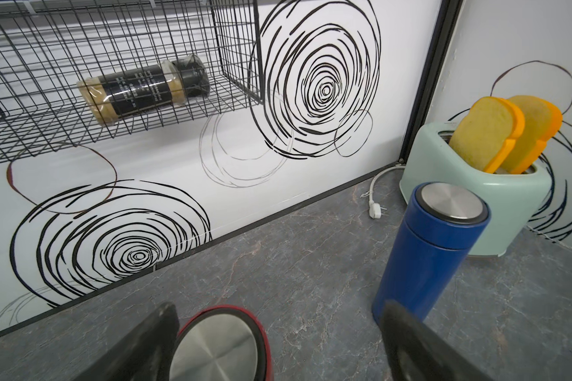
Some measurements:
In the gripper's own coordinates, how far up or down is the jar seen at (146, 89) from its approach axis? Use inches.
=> 2.8 inches up
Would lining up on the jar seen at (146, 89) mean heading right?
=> no
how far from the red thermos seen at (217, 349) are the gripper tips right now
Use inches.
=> 2.6 inches
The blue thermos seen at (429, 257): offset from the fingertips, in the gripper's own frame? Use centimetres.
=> 15.2 centimetres to the right, 7.1 centimetres down, 10.5 centimetres forward
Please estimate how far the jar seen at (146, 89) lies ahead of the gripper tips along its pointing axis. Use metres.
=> 0.156 metres
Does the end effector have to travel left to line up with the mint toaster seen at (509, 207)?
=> no
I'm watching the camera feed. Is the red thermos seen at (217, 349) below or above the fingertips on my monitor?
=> below
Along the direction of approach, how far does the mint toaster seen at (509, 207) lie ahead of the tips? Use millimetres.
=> 217 millimetres
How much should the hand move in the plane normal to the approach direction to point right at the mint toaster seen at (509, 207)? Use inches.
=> 13.6 inches to the right, 3.4 inches down
